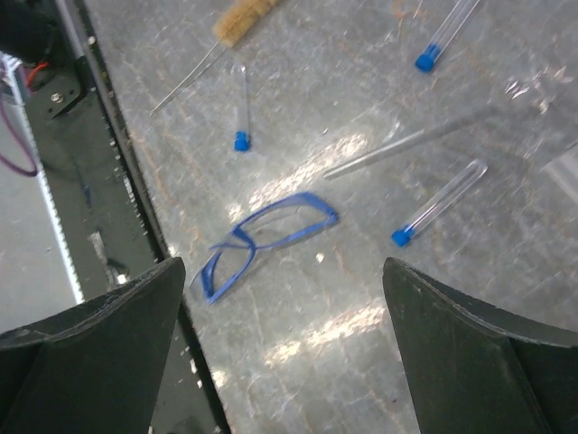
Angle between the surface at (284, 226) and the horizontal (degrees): 1 deg
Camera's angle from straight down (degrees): 21 deg
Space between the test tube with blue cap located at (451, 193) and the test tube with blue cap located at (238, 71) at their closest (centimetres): 15 centimeters
